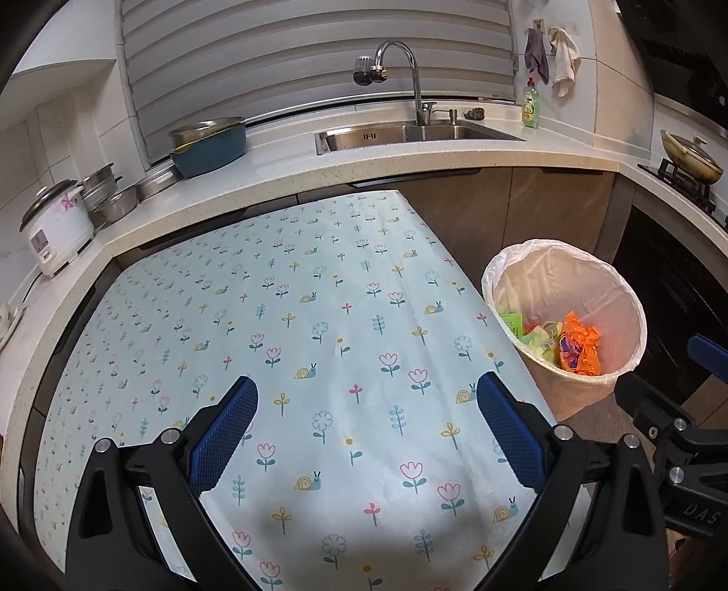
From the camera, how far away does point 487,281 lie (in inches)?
12.76

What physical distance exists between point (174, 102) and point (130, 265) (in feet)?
2.429

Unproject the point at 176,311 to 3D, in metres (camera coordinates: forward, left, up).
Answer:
(0.330, 0.265, -0.023)

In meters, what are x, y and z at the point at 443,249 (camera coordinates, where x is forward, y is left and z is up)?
(0.347, -0.101, 0.058)

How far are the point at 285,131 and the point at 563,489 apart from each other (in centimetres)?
112.2

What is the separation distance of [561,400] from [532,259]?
22.5cm

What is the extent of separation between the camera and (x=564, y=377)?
21.4 centimetres

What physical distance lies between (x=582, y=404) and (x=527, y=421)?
287mm

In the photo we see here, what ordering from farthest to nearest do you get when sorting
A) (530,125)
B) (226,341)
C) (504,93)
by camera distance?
(504,93) → (530,125) → (226,341)

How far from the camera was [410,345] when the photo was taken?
0.243 metres

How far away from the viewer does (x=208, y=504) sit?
0.476ft

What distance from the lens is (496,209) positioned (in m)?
0.632

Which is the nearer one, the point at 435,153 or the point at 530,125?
the point at 435,153

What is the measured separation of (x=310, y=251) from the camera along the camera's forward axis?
38.4 cm

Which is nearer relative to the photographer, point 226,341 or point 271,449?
point 271,449

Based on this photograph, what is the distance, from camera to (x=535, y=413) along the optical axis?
0.250 ft

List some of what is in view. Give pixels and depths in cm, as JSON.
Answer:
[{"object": "sink", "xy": [409, 133], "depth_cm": 89.5}, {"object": "table", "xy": [318, 319], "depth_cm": 28.3}, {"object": "counter", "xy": [272, 177], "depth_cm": 49.4}]

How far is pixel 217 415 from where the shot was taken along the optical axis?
7.9 centimetres
